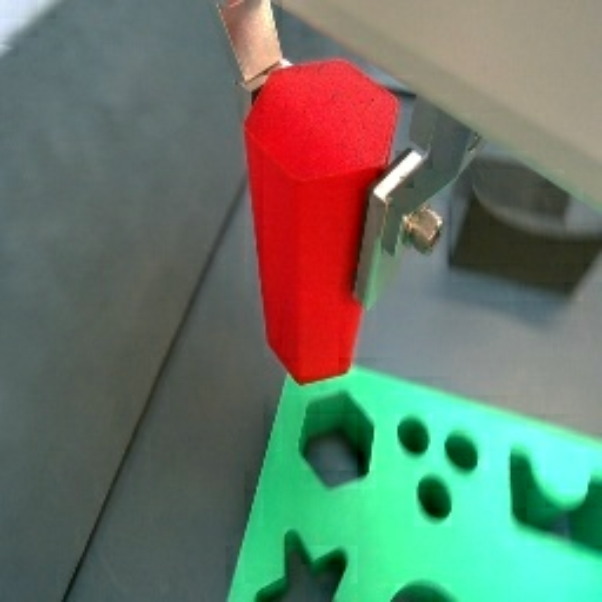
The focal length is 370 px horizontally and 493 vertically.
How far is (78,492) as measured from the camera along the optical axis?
26.4 centimetres

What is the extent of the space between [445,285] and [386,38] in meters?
0.33

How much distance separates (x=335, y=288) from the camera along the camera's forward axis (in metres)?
0.14

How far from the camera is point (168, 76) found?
1.250ft

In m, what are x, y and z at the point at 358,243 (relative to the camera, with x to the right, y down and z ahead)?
(0.022, -0.016, 0.128)

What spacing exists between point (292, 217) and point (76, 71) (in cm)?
29.7

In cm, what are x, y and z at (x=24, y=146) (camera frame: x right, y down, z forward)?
(-20.1, -8.8, 27.2)

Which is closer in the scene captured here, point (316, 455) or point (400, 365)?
point (316, 455)

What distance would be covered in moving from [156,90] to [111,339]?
196mm

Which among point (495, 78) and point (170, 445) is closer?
point (495, 78)

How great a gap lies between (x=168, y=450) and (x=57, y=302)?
120 millimetres

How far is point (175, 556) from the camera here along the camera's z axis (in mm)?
264

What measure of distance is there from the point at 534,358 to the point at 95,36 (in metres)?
0.45

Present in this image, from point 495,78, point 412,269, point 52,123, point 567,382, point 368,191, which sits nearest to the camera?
point 495,78

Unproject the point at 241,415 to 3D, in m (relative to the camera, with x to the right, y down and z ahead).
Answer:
(-0.045, 0.071, 0.312)

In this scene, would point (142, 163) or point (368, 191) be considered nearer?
point (368, 191)

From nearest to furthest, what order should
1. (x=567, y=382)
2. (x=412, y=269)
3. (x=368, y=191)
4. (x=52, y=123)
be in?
(x=368, y=191)
(x=52, y=123)
(x=567, y=382)
(x=412, y=269)

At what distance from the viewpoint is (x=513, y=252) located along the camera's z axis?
0.35 metres

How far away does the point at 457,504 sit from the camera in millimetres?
228

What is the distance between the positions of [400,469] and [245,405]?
13.6 cm

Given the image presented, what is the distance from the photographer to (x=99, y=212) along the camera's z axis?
1.011 ft

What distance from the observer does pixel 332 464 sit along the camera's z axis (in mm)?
286

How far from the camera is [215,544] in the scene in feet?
0.87
